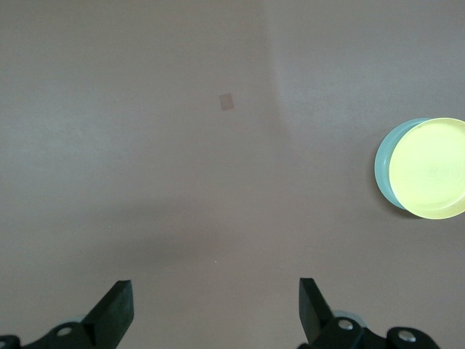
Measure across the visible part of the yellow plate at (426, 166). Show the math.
True span ≈ 18.2 cm
Opposite edges: (426, 121), (426, 217)
Span in the image = 217 - 121 = 96 px
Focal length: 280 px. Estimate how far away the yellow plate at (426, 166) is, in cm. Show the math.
Depth = focal length * true span / span in the image = 280 * 18.2 / 96 = 53.1 cm
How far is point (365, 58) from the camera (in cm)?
52.1
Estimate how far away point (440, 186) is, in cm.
53.7
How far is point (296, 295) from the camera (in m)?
0.575
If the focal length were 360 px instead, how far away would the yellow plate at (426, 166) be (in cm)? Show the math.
Depth = focal length * true span / span in the image = 360 * 18.2 / 96 = 68.2 cm
